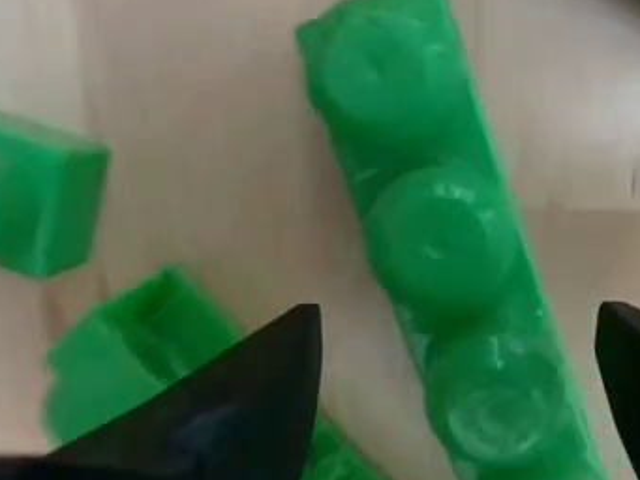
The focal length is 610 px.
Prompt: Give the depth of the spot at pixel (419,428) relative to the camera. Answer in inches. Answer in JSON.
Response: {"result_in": 5.9}

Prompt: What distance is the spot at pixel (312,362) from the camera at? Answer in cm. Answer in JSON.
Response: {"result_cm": 9.5}

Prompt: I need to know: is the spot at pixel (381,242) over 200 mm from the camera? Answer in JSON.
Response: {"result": false}

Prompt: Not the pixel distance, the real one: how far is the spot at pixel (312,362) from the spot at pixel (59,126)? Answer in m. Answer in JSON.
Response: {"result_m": 0.100}

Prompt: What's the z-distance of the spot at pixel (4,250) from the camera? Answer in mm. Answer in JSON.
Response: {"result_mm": 136}

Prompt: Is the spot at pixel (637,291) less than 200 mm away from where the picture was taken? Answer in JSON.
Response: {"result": true}

